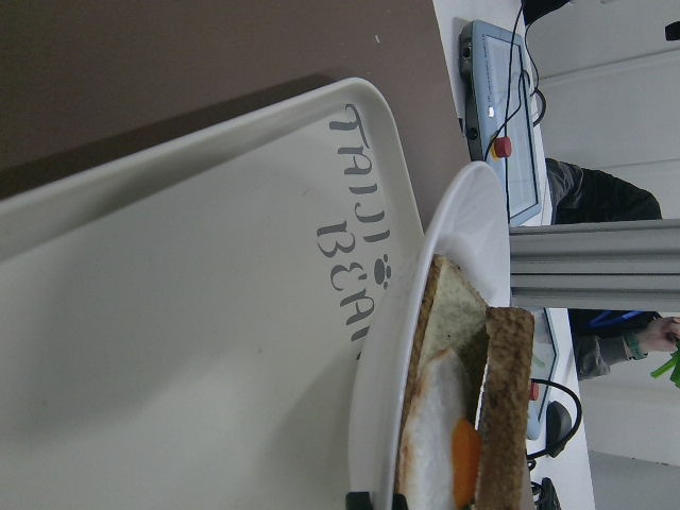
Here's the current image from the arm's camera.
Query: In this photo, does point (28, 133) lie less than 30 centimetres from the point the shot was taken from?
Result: Yes.
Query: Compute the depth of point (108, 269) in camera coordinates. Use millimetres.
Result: Roughly 157 millimetres from the viewpoint.
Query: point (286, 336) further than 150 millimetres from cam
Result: Yes.
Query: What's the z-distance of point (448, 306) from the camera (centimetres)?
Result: Around 19.6 centimetres.
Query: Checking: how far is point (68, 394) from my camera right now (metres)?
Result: 0.146 metres, roughly.
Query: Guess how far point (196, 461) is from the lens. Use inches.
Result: Close to 7.2 inches.
